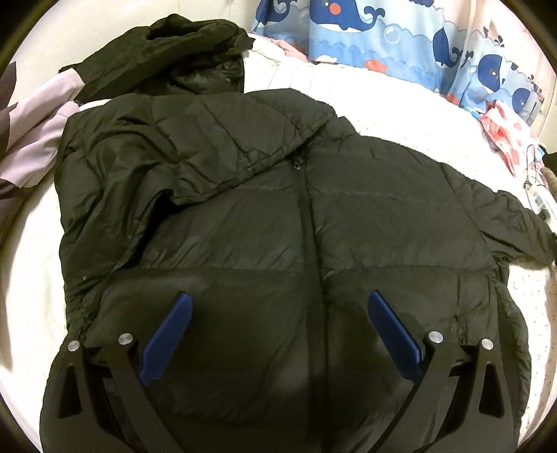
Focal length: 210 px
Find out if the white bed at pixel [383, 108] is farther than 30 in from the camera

No

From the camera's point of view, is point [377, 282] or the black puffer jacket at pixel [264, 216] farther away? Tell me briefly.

Farther: the black puffer jacket at pixel [264, 216]

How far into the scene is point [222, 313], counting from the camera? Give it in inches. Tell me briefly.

Its depth is about 4.8 in.

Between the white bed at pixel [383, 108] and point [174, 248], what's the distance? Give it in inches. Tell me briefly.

About 22.7 in, straight-line.

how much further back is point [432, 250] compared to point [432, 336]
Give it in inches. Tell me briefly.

About 3.8 in further away.

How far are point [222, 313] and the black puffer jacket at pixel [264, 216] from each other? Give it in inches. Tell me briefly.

Roughly 3.3 in.

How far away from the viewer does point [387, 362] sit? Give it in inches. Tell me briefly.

Around 3.9 in.

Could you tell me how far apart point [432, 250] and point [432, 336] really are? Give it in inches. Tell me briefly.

I get 5.0 in.

